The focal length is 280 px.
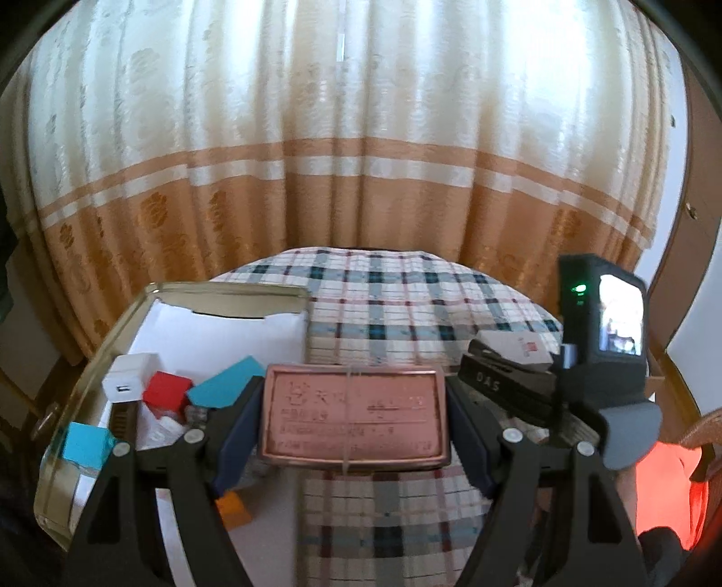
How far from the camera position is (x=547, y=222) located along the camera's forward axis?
18.69 inches

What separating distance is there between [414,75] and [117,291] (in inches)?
37.12

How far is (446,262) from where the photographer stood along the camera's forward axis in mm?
422

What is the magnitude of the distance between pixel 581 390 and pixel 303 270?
34.9 cm

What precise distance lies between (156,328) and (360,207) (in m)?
0.359

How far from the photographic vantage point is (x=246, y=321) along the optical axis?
0.938 feet

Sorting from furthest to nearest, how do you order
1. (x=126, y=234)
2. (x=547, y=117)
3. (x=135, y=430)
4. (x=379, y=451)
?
(x=126, y=234), (x=547, y=117), (x=135, y=430), (x=379, y=451)

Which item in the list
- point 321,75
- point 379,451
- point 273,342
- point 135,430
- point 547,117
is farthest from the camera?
point 547,117

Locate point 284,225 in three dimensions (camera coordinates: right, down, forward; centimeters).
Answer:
(-12.3, -15.2, 47.6)

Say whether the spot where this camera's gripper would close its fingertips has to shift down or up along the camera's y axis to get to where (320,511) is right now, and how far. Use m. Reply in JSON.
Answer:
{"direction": "down", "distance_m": 0.106}

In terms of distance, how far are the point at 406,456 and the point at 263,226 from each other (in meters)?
0.489

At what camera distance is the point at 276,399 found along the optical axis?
0.323 ft

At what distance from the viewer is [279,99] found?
0.332m

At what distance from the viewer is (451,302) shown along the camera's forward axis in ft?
1.133

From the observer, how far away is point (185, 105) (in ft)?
0.996

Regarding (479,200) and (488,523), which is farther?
(479,200)

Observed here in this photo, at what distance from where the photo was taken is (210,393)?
0.178 meters

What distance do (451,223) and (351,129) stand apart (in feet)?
0.737

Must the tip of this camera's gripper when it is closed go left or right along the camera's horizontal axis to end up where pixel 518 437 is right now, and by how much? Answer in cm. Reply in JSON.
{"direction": "right", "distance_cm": 5.1}

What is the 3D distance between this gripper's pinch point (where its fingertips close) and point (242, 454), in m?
0.066

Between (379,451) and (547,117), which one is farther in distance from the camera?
(547,117)

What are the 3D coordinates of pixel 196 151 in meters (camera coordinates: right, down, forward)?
(-0.263, -0.265, 0.355)

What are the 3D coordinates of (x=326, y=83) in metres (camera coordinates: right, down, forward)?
(-0.040, -0.352, 0.324)

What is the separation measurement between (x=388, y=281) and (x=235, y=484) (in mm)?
334

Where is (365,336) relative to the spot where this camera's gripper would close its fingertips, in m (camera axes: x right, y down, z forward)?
(0.014, -0.005, 0.165)

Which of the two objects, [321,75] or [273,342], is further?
[321,75]

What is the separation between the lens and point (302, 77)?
12.61 inches
